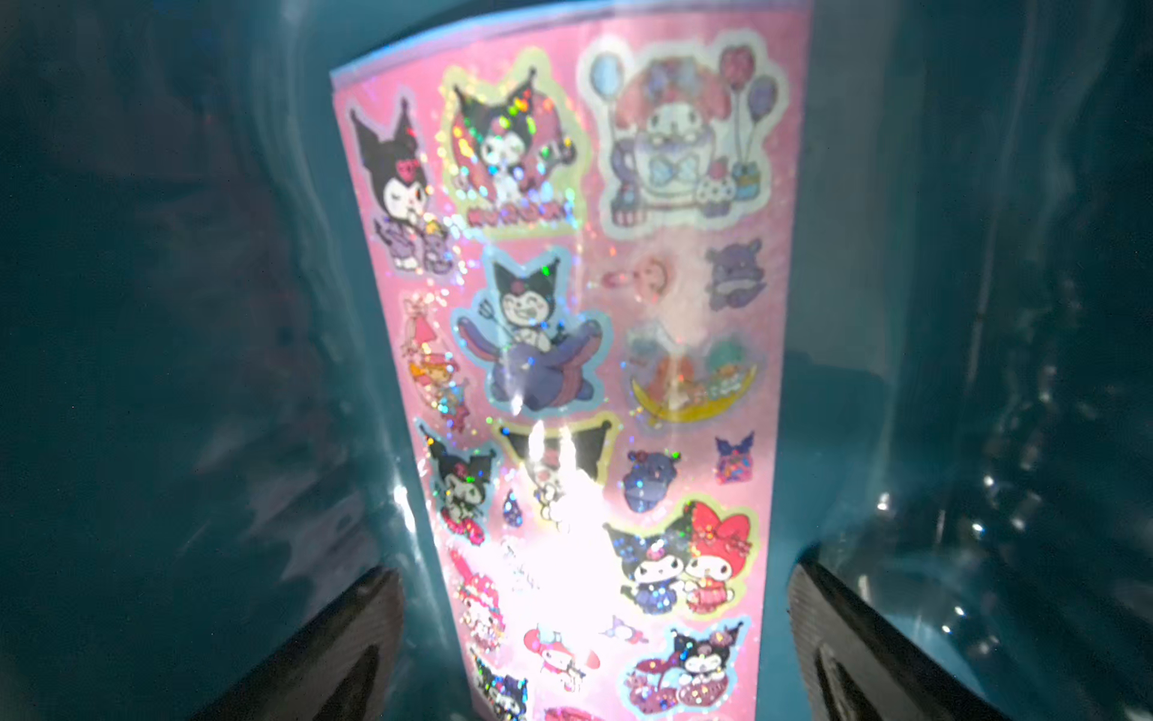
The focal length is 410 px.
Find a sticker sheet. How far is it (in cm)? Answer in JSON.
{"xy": [570, 146], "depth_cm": 6.5}
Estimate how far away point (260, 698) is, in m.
0.062
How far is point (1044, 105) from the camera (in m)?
0.064
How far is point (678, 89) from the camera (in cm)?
6.1
